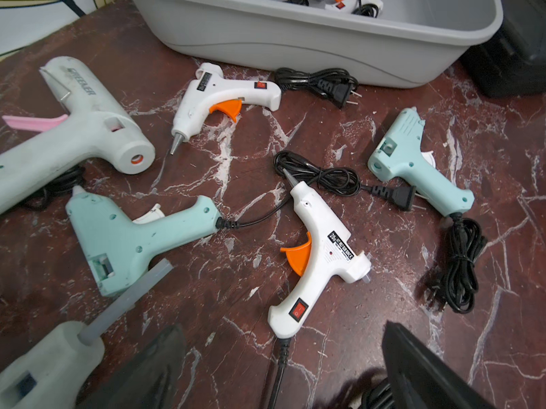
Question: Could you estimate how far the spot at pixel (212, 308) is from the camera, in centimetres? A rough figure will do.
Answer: Approximately 21 cm.

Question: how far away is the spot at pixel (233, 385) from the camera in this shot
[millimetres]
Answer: Close to 191 mm.

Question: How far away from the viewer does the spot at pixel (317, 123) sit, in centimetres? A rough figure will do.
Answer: The depth is 29 cm.

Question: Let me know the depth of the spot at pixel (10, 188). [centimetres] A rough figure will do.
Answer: Maybe 19 cm.

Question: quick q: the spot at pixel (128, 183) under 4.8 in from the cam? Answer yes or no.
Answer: no

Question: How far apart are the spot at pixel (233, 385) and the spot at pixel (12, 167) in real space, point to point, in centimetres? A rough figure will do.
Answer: Close to 24 cm.

